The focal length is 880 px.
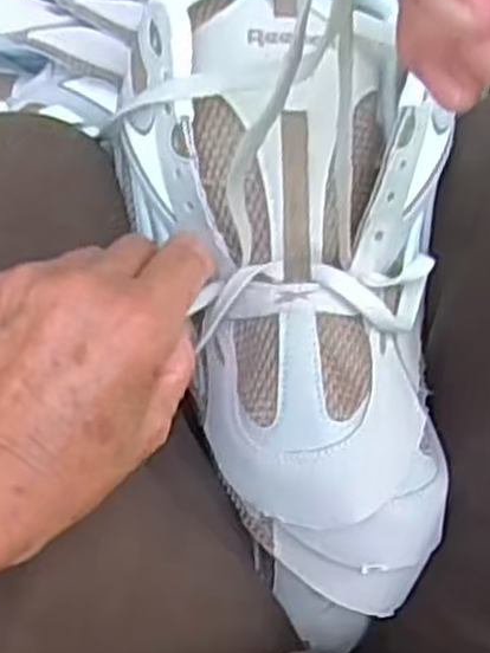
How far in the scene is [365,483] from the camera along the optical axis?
335mm

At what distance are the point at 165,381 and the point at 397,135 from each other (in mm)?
135

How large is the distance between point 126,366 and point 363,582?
160 mm

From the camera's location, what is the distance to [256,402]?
343 mm

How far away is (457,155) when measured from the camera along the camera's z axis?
384mm

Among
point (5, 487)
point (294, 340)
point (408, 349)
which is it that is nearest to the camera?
point (5, 487)

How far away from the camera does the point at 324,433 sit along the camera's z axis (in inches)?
12.89

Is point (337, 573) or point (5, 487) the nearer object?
point (5, 487)

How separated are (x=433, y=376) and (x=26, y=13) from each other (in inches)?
11.94

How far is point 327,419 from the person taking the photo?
32.9 cm

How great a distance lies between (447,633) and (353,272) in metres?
0.15

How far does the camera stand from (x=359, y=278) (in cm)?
35.5

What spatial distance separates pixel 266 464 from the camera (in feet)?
1.10

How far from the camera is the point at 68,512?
282mm

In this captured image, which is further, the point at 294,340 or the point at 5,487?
the point at 294,340

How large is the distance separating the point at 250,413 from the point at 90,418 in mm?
87

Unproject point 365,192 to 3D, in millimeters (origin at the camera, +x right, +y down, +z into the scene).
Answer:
(46, -50, 357)

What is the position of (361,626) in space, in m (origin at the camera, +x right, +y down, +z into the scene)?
(0.056, 0.143, 0.406)

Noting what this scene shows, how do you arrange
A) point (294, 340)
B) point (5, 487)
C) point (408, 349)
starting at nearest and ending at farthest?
point (5, 487) < point (294, 340) < point (408, 349)

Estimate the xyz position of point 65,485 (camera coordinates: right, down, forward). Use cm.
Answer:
(-5.7, 5.1, 27.4)

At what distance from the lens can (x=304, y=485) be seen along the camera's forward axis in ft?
1.08

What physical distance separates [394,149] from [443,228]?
46mm
